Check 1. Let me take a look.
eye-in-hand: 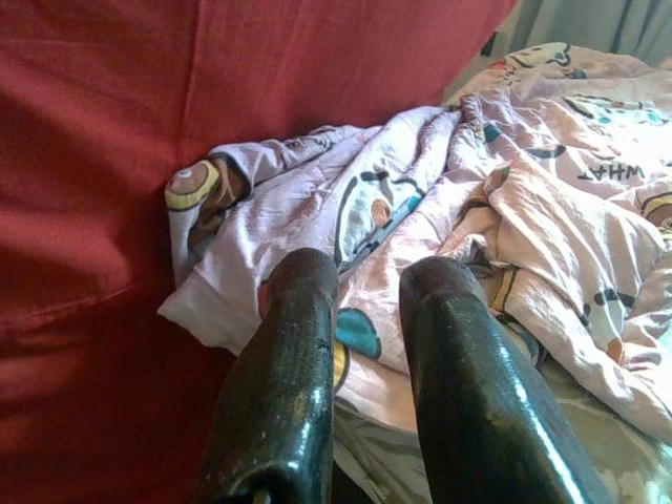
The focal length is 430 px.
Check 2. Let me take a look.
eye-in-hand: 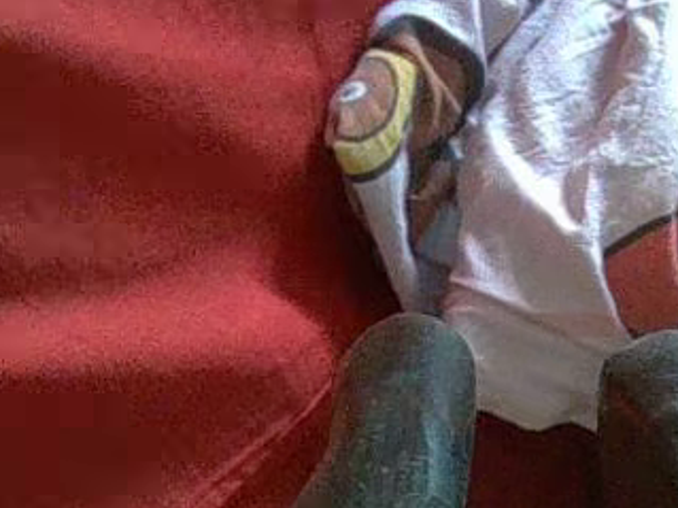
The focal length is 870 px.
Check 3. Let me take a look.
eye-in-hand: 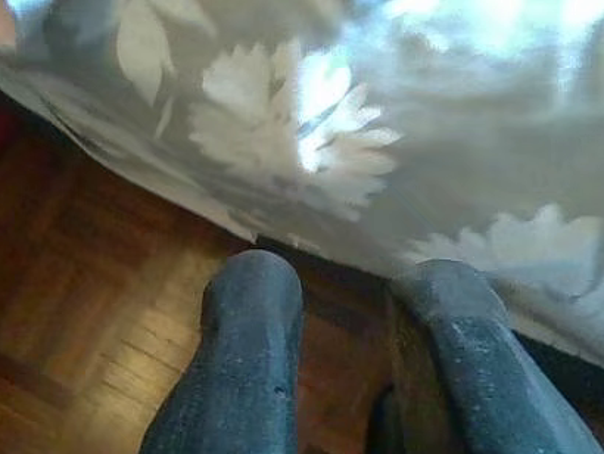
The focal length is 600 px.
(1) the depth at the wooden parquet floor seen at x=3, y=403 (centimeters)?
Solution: 69.4 cm
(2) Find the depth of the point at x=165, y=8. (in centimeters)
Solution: 28.3 cm
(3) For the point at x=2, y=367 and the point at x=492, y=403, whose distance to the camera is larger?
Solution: The point at x=2, y=367
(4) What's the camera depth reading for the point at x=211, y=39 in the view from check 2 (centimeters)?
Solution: 28.1 cm
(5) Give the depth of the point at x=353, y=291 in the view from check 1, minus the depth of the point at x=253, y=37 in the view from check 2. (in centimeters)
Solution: 8.2 cm
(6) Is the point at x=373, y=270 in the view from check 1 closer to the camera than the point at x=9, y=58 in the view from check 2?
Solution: No
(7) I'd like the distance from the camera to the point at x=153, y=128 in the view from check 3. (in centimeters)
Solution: 36.0 cm
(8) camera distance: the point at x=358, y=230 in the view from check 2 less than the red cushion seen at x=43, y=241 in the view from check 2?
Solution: No
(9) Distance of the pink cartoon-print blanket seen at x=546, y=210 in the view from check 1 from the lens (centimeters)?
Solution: 40.7 cm
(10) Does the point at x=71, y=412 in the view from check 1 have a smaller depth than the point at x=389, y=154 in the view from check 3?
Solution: No
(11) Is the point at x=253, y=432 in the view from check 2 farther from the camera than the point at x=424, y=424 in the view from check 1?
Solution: Yes
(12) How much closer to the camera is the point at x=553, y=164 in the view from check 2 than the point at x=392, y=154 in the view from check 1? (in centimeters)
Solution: 18.1 cm
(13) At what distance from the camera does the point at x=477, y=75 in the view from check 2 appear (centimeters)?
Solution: 38.4 cm
